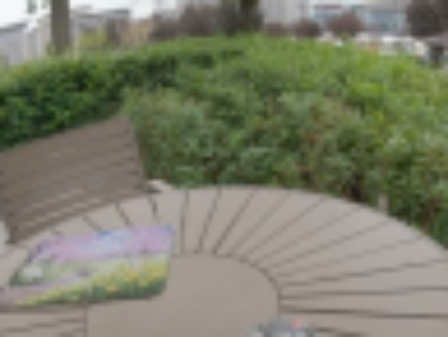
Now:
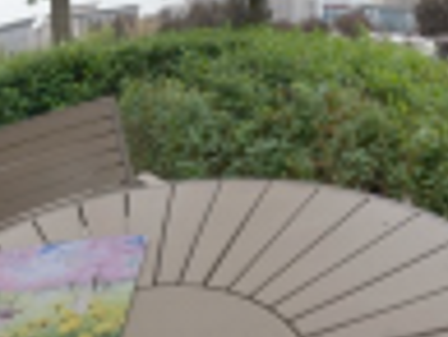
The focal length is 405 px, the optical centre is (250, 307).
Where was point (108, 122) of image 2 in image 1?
[124, 138]
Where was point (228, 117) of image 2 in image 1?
[222, 126]
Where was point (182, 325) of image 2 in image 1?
[202, 274]
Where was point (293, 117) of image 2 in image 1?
[281, 126]
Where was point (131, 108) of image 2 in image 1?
[132, 117]
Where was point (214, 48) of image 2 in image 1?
[208, 58]
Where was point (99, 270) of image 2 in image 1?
[145, 245]
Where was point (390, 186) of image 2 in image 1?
[366, 187]
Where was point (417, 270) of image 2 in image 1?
[349, 243]
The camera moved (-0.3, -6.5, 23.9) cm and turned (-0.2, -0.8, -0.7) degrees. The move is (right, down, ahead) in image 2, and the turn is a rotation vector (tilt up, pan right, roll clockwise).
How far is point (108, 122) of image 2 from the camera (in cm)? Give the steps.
Match in image 1: (124, 138)
Lens distortion: too large to triangulate
Estimated depth ≈ 99.4 cm
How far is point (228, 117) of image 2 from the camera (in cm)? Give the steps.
Match in image 1: (222, 126)
Lens distortion: too large to triangulate
Estimated depth ≈ 235.0 cm
